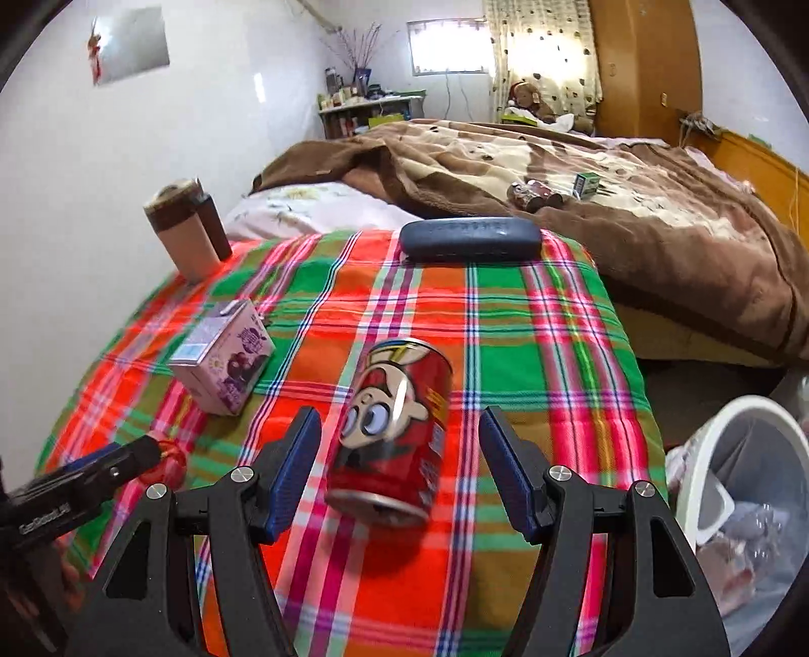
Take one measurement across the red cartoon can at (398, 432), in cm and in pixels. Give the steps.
True span ≈ 4.5 cm
Endpoints: (346, 416), (443, 447)
Span in pixels = sqrt((443 - 346)^2 + (447 - 416)^2) = 102 px
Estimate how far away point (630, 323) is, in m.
0.454
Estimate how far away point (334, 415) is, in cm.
18.9
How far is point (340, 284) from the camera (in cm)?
29.3
